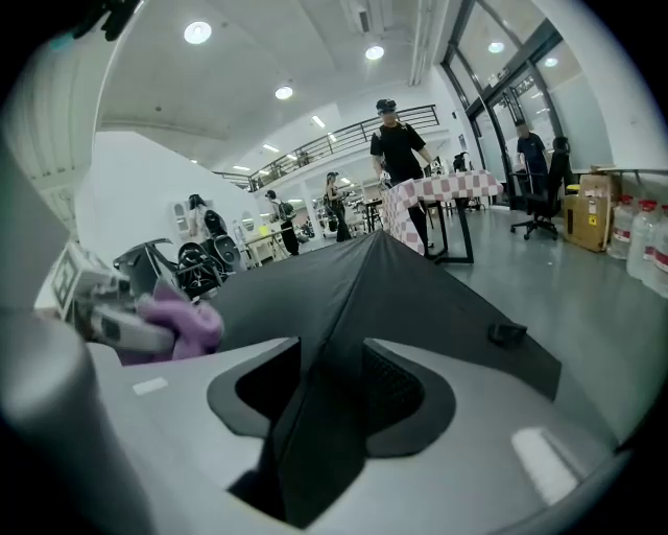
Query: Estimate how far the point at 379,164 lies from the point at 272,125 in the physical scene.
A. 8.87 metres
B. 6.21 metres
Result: B.
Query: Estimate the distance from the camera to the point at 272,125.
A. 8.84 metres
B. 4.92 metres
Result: B.
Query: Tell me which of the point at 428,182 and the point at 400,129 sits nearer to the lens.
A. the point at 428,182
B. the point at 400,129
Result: A.
